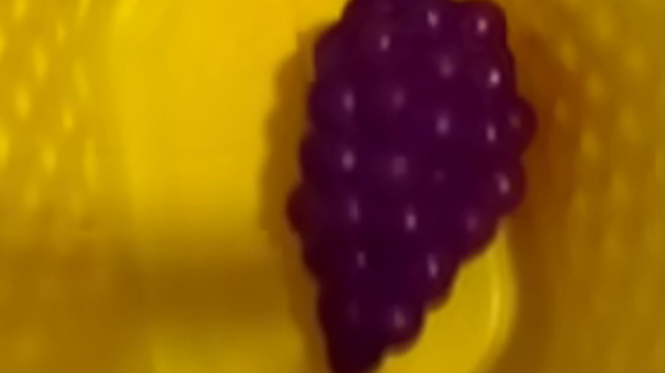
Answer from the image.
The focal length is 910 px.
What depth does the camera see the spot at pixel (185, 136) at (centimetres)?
30.5
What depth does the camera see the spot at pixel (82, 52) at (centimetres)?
30.0
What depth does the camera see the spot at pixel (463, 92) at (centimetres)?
26.2
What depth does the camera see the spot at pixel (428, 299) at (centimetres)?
26.6
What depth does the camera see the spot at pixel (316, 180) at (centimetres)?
27.1
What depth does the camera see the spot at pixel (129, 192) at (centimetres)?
30.2
